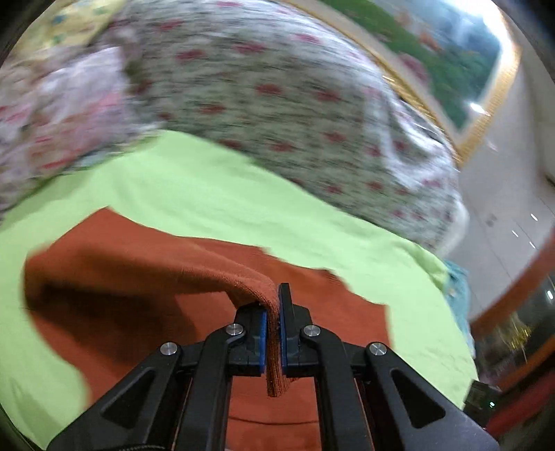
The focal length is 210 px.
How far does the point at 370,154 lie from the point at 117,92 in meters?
0.557

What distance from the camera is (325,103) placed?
0.368 metres

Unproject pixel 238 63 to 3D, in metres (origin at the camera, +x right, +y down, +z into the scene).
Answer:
(-0.066, -0.323, 0.309)

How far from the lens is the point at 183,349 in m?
0.066

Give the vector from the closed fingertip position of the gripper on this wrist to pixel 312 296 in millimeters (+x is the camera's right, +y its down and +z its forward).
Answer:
(66, 70, 213)

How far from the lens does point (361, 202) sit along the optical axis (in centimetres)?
54.4

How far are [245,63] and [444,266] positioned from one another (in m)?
1.011

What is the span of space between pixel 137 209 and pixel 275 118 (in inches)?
12.35

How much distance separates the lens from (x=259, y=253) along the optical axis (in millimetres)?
331

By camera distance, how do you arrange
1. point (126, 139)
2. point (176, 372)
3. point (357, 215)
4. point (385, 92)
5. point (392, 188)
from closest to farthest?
1. point (176, 372)
2. point (126, 139)
3. point (385, 92)
4. point (392, 188)
5. point (357, 215)

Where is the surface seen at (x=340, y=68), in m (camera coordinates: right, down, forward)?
(0.134, -0.334, 0.321)

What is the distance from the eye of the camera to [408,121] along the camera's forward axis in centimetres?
47.7

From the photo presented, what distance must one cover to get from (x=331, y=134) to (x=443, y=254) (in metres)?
0.772

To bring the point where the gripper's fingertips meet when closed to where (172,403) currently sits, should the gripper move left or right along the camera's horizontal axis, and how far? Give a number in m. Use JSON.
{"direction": "left", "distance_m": 0.031}

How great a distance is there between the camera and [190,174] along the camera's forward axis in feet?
1.177

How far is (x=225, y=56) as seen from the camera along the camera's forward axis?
11.65 inches

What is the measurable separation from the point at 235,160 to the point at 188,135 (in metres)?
0.118

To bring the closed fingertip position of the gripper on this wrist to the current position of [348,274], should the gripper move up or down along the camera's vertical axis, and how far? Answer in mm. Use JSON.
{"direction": "down", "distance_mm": 56}

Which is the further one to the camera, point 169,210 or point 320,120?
point 320,120

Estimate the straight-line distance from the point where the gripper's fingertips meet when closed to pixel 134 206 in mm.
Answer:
261

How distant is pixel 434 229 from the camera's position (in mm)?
657

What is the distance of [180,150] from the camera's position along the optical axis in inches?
14.43

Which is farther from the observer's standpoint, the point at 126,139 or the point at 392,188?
the point at 392,188

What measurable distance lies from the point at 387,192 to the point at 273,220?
34.5 centimetres

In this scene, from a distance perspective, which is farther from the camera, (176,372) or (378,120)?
(378,120)

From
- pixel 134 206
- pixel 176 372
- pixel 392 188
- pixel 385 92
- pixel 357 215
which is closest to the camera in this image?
pixel 176 372

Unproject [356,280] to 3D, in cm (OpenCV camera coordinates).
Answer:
(18.4, 10.5, 44.4)
